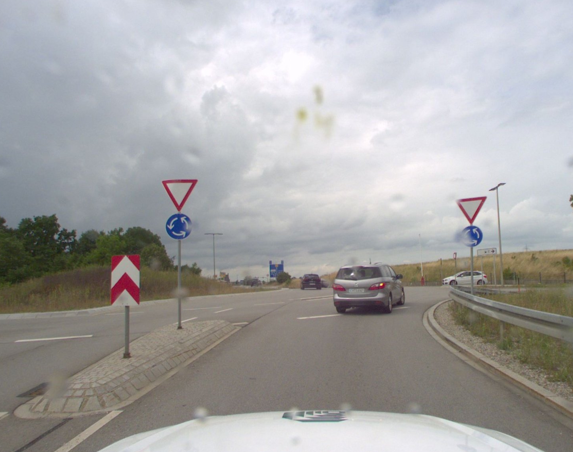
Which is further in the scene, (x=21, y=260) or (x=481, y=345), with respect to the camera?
(x=21, y=260)

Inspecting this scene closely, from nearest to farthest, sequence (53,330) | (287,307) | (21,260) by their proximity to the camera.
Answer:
1. (53,330)
2. (287,307)
3. (21,260)

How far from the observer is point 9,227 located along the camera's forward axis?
220 ft

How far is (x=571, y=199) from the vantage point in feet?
35.0

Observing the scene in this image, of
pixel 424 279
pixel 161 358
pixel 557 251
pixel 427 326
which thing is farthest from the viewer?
pixel 557 251

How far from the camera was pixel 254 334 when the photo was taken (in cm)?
842

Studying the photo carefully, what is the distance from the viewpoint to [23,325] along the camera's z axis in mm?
12240

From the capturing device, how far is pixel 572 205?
1066 centimetres

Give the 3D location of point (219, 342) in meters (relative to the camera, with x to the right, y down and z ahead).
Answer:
(-1.34, 2.37, 7.81)

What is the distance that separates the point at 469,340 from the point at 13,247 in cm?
5879

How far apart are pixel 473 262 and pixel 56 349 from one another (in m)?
57.5

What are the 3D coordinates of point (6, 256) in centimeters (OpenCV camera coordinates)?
(-3548, 401, 5141)

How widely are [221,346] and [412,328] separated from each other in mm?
4356

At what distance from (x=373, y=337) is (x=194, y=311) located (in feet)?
28.3

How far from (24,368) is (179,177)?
4716 mm

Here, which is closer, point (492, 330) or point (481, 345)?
point (481, 345)

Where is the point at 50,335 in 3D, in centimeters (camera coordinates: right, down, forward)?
(-579, 270, 968)

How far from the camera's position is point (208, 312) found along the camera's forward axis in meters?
13.6

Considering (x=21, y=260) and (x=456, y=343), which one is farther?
(x=21, y=260)

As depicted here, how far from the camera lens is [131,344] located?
799 centimetres

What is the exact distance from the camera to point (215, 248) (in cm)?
871

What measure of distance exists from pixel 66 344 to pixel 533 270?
55740 mm

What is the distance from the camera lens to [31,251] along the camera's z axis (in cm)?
6605
